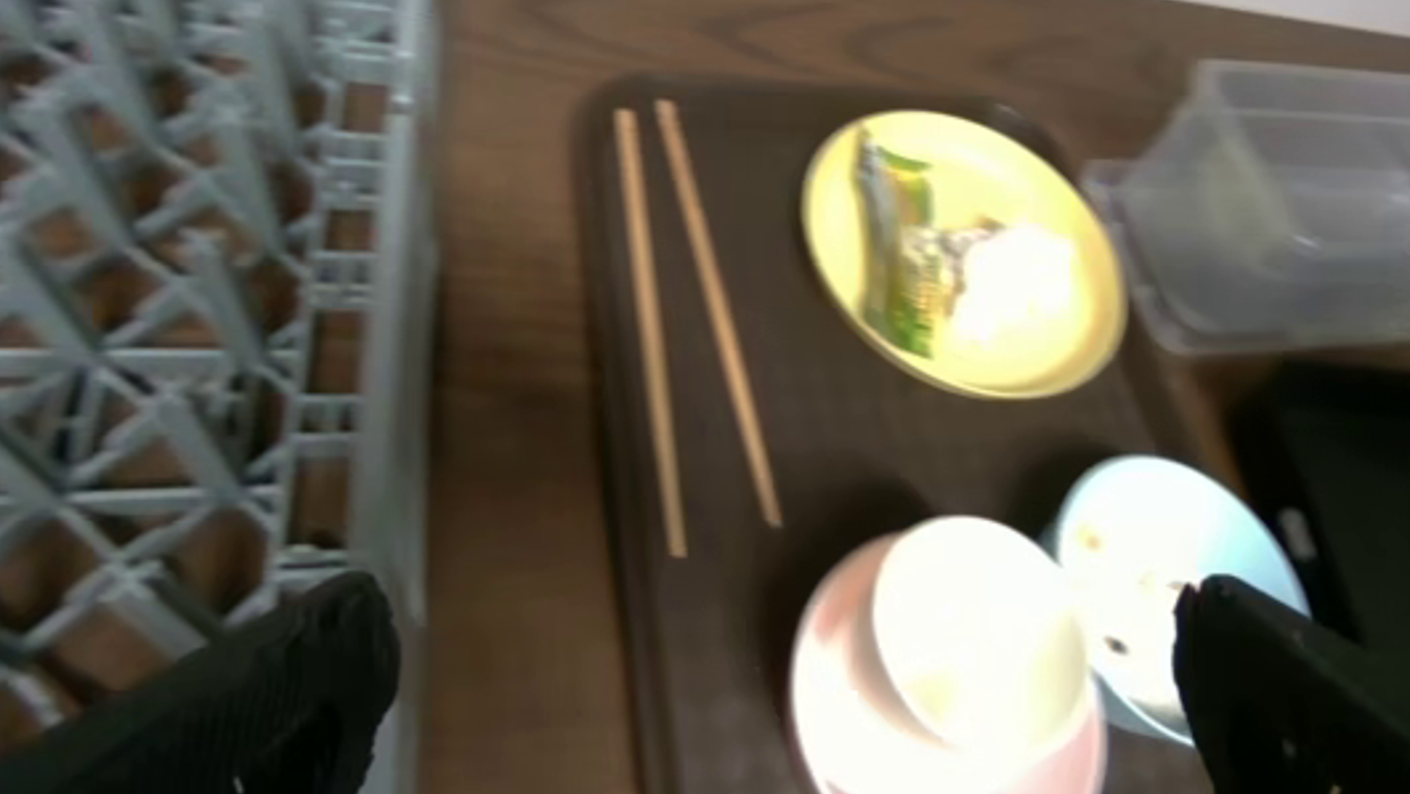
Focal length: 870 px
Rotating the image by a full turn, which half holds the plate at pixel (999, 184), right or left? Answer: right
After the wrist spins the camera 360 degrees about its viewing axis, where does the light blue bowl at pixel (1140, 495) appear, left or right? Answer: right
